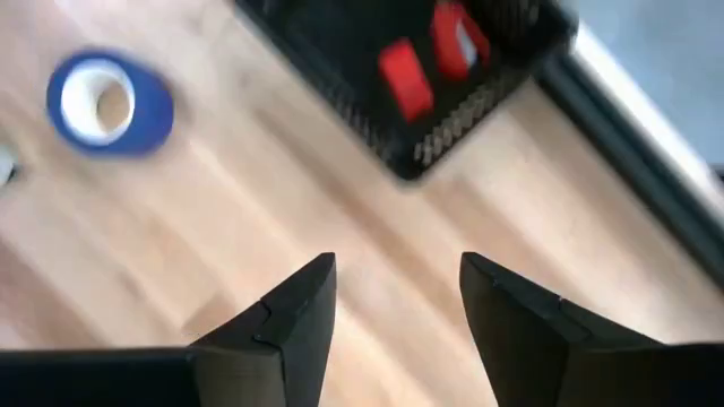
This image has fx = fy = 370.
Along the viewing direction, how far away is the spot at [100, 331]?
Roughly 24.7 centimeters
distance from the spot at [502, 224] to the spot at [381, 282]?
Roughly 8.7 centimeters
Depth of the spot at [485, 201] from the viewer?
Roughly 23.3 centimeters
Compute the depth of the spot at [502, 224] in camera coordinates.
Roughly 23.4 centimeters
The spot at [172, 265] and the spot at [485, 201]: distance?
Roughly 21.0 centimeters
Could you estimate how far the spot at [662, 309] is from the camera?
Roughly 24.0 centimeters
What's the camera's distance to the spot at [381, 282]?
Roughly 24.0 centimeters
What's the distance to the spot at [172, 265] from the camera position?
Roughly 24.1 centimeters
